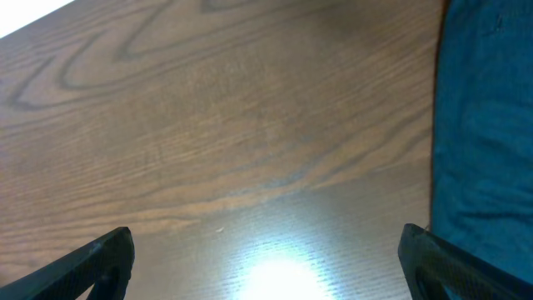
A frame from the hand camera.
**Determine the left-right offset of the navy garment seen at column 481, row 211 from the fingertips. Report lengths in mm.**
It's 212 millimeters right.

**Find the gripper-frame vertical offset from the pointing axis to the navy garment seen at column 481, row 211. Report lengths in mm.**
It's 93 millimeters down.

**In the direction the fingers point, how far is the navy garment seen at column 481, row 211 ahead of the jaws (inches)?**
5.6 inches in the pointing direction.

